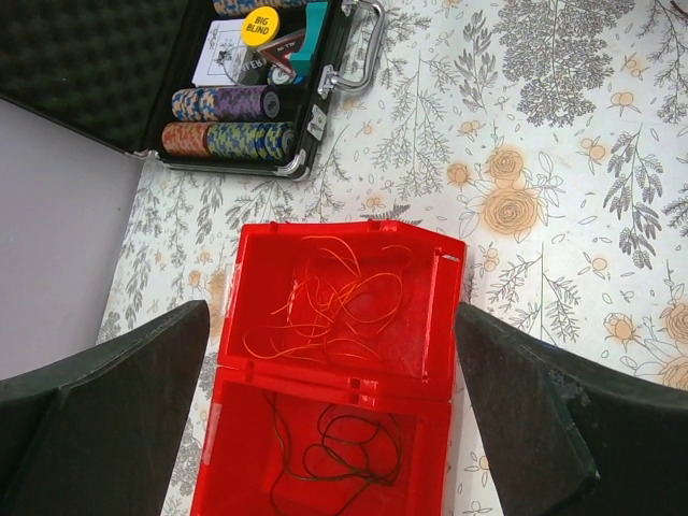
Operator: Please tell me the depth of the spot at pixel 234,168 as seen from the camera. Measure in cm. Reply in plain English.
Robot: The camera's distance to the spot at pixel 234,168 comes out to 44.4 centimeters.
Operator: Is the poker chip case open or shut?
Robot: Open
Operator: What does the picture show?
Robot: Two dark gripper fingers reach over an open red box holding orange and dark strands, on a floral-patterned surface with an open case of poker chips nearby.
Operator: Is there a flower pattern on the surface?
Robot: Yes, there is.
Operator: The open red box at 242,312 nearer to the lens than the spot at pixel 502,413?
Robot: No
